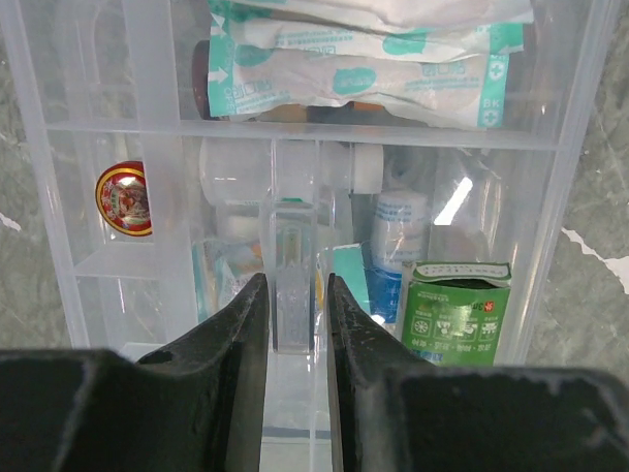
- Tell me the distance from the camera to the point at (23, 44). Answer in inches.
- 10 in.
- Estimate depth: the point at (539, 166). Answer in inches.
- 10 in.
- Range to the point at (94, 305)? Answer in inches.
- 12 in.
